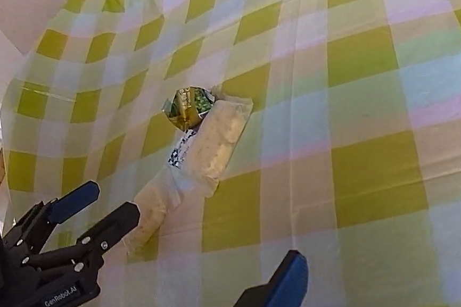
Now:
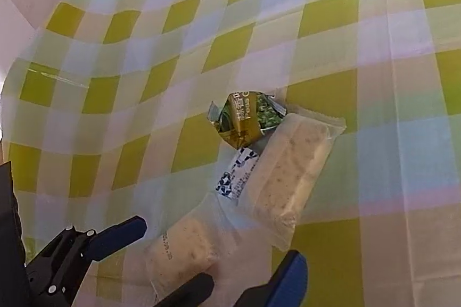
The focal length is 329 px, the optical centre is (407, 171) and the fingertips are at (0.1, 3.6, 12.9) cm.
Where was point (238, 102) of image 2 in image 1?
[183, 96]
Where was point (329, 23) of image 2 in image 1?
[257, 29]
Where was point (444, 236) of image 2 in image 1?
[316, 176]
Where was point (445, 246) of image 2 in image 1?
[316, 183]
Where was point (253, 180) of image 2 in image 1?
[191, 150]
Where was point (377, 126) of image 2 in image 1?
[278, 103]
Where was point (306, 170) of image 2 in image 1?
[225, 138]
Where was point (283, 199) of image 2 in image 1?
[209, 160]
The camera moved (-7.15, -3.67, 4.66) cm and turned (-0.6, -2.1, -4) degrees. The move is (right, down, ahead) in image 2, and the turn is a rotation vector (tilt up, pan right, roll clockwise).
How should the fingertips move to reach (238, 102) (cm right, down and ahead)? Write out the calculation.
In image 1: (183, 96)
Lens distortion: too large to triangulate
Depth ~ 19.1 cm
Right of the camera ~ -11.0 cm
Down from the camera ~ -4.5 cm
From the fingertips = (right, down, depth) - fingertips = (-11.0, -4.5, 19.1) - (0.1, 3.6, 12.9) = (-11.1, -8.1, 6.2) cm
Is that point where the fingertips would close? no
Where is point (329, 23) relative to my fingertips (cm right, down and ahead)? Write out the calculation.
In image 1: (257, 29)
Lens distortion: too large to triangulate
Depth ~ 25.9 cm
Right of the camera ~ -6.8 cm
Down from the camera ~ -12.9 cm
From the fingertips = (right, down, depth) - fingertips = (-6.8, -12.9, 25.9) - (0.1, 3.6, 12.9) = (-6.9, -16.5, 13.0) cm
Is that point where the fingertips would close? no
